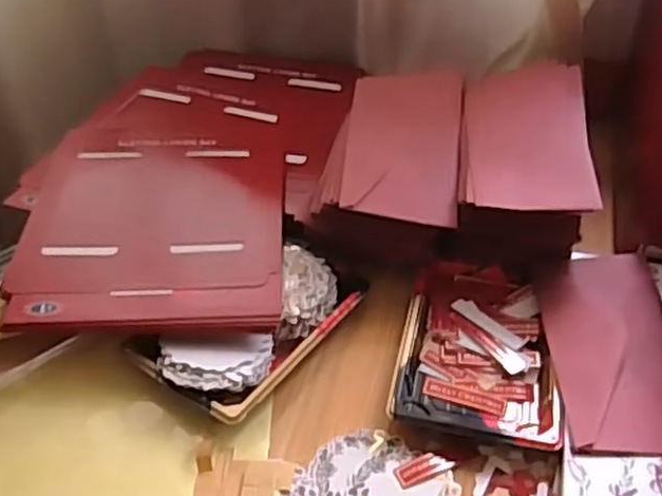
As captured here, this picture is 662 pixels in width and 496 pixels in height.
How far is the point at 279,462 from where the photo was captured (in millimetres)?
477

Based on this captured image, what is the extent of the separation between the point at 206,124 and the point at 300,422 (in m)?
0.345

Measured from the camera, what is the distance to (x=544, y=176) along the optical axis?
0.552 metres

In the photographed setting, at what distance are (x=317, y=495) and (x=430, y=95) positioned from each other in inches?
14.21

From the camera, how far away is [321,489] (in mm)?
462

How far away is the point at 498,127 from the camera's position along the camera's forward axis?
60.7 cm

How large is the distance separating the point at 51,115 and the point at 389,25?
0.438 meters

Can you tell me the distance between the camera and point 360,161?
0.587 metres

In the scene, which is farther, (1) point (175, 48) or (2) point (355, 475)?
(1) point (175, 48)

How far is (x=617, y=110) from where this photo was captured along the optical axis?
0.727 meters

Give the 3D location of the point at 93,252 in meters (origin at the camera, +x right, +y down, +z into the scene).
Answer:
(-0.185, 0.004, 0.568)

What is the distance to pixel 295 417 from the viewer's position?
50.7cm

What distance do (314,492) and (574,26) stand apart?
0.478 m

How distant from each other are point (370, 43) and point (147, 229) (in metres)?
0.343

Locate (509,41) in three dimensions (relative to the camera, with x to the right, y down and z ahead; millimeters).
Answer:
(177, -204, 717)

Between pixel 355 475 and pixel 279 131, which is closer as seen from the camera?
pixel 355 475

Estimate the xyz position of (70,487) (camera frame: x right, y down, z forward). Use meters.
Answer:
(-0.168, 0.154, 0.469)

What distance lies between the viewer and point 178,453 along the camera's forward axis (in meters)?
0.482

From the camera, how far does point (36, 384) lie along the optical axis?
529mm

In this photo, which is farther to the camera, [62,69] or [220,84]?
[62,69]

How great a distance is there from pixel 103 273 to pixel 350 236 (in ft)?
0.629

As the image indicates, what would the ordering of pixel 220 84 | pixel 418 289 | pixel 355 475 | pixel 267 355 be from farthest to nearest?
pixel 220 84
pixel 418 289
pixel 267 355
pixel 355 475

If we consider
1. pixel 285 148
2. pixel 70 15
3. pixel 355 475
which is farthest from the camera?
pixel 70 15
